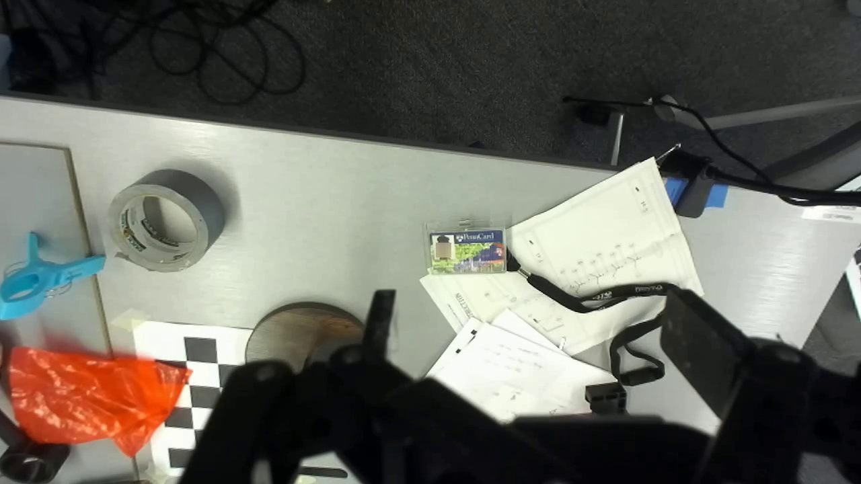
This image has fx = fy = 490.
The longest measurement of the ID card seen at x=471, y=252 is around 3.4 inches.
Relative to the camera, the black lanyard seen at x=638, y=292 sits at a depth of 23.7 inches.
The span of the ID card seen at x=471, y=252 from edge to edge is 2.0 inches.
